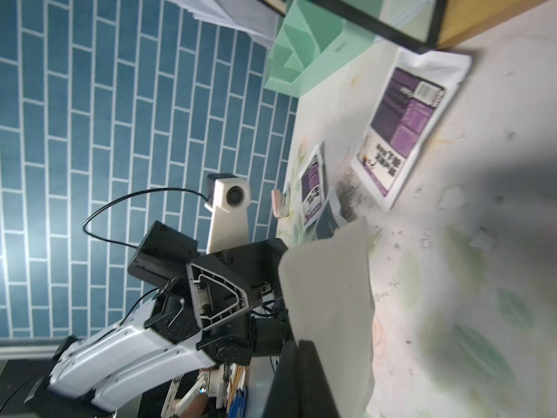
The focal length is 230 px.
### From where the camera sits, does point 30,16 lie nearer than point 494,37?
No

### Compute the depth of point 88,283 in camera coordinates. Measure in inches.
The estimated depth of point 88,283 from the camera is 25.3 inches.

### how far away is point 57,257 from point 18,61
Measure in inches.
A string stretched from point 18,61 to point 57,257 would measure 16.1 inches.

### distance camera point 30,254
Measure in inches.
The distance from the camera to point 30,254 is 23.8 inches.

